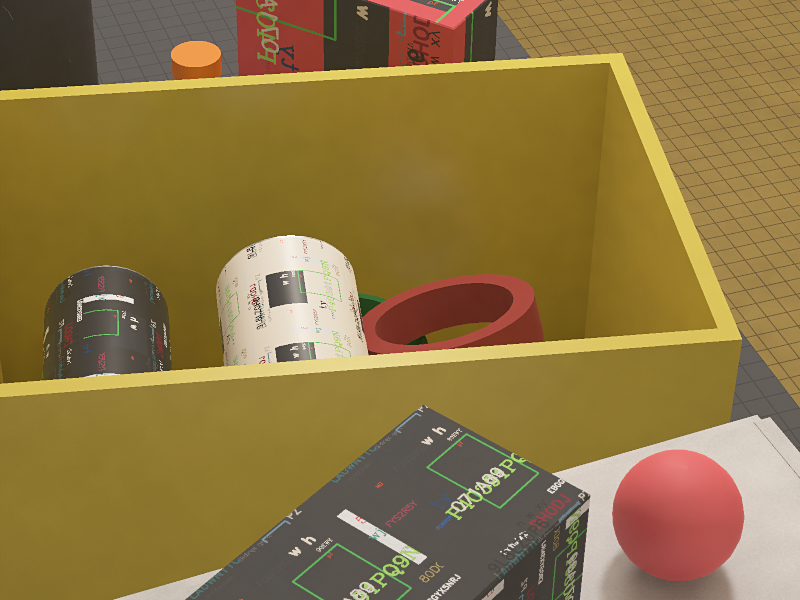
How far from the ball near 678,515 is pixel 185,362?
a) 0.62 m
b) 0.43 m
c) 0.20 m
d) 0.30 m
a) 0.62 m
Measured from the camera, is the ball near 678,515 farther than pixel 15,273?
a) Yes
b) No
b) No
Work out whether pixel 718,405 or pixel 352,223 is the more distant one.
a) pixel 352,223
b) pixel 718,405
a) pixel 352,223
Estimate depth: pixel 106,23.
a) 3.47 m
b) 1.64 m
b) 1.64 m
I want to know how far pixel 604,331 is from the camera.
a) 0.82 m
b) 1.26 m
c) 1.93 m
b) 1.26 m
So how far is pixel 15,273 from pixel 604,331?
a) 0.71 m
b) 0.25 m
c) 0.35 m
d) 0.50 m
c) 0.35 m
